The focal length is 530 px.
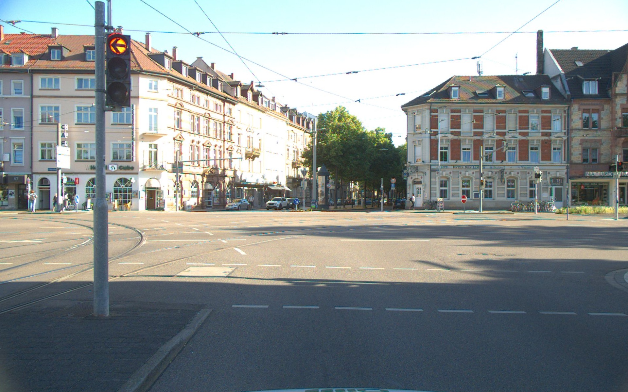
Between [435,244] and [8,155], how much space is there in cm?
5562

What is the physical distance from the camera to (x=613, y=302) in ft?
25.3

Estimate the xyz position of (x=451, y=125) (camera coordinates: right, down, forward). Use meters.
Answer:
(14.57, -7.09, 57.96)

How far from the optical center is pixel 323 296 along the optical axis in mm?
7776

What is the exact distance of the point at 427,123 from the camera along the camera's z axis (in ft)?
190

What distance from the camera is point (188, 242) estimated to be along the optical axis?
15.5 meters

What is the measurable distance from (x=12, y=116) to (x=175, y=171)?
18059 millimetres

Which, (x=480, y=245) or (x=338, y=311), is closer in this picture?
(x=338, y=311)

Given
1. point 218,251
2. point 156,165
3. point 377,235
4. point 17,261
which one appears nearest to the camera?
point 17,261

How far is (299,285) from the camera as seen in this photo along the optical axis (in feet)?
28.0

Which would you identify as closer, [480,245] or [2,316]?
[2,316]

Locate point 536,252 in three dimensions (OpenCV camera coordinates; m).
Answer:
(5.75, 1.51, 13.95)

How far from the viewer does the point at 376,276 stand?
9.57 meters

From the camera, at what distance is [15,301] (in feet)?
22.8

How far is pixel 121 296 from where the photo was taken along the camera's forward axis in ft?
24.1

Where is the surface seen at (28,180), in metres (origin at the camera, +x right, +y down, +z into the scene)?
(-29.46, -1.21, 53.57)

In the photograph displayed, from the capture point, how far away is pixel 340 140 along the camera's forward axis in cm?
6862

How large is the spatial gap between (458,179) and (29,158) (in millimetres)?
46543

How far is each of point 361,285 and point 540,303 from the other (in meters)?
2.74

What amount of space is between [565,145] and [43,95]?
57.2 m

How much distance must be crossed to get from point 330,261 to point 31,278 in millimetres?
5805

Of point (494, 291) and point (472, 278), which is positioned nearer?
point (494, 291)

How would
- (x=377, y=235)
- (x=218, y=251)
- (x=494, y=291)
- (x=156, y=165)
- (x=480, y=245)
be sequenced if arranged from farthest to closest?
1. (x=156, y=165)
2. (x=377, y=235)
3. (x=480, y=245)
4. (x=218, y=251)
5. (x=494, y=291)
